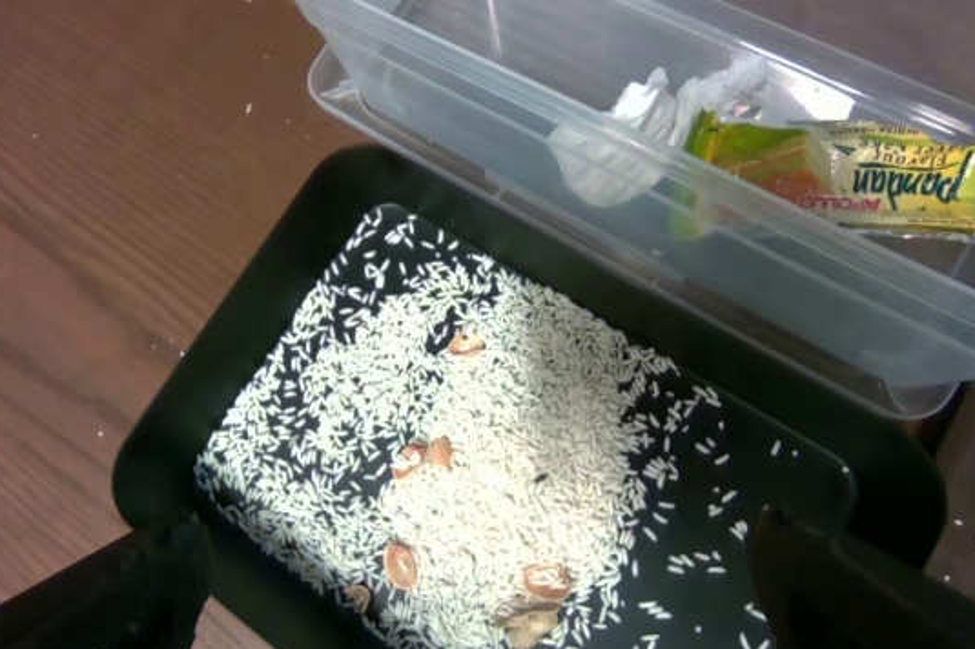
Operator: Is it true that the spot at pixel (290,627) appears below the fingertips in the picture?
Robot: Yes
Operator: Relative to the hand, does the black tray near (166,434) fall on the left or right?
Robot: Left
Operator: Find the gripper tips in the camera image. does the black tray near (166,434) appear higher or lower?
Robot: Higher
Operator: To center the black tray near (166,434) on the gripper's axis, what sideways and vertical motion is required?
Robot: Left 13.2 cm, down 8.0 cm
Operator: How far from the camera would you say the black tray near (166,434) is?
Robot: 25.4 cm
